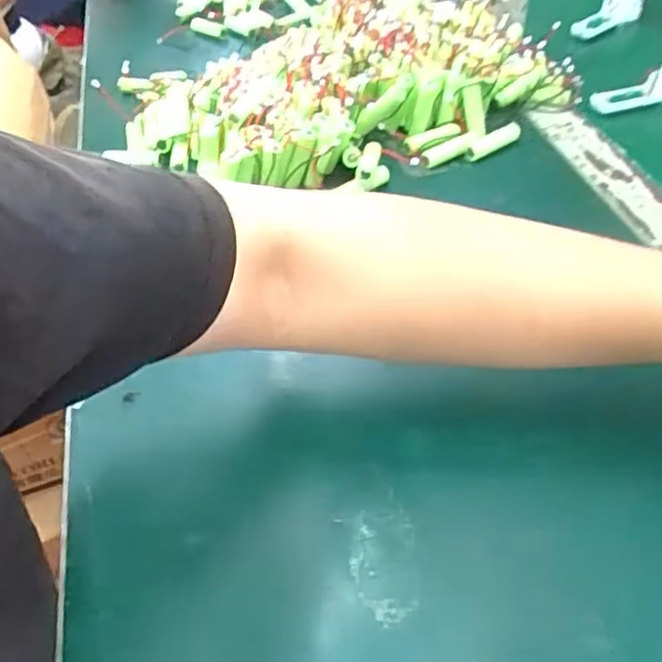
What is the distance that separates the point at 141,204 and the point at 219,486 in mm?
168

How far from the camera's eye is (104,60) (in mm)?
932

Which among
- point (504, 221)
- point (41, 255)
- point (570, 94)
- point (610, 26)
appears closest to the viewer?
point (41, 255)

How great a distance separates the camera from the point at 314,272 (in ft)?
1.028

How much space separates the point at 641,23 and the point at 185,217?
735mm

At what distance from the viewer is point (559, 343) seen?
32.8 centimetres

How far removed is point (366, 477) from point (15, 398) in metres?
0.187

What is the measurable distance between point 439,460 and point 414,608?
0.281 feet

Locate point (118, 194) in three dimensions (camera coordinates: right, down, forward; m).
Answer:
(-0.079, -0.051, 0.249)

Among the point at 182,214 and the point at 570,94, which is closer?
the point at 182,214

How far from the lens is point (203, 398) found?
1.340 feet

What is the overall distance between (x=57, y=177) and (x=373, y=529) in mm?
216

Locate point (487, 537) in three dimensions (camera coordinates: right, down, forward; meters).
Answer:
(0.077, 0.102, 0.330)

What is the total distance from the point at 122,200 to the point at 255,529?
0.178 metres

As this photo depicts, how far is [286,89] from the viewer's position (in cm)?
55.3

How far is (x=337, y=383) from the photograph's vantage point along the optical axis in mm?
411

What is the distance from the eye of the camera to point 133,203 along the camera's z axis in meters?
0.253

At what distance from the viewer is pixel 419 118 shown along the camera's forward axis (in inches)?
22.89

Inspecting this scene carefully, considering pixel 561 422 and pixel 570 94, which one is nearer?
pixel 561 422

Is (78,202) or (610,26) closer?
(78,202)

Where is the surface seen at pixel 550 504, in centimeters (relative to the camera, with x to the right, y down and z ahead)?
(11.2, 8.9, 34.3)

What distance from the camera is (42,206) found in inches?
8.85

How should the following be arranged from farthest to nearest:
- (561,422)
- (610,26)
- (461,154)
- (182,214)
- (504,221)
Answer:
(610,26)
(461,154)
(561,422)
(504,221)
(182,214)
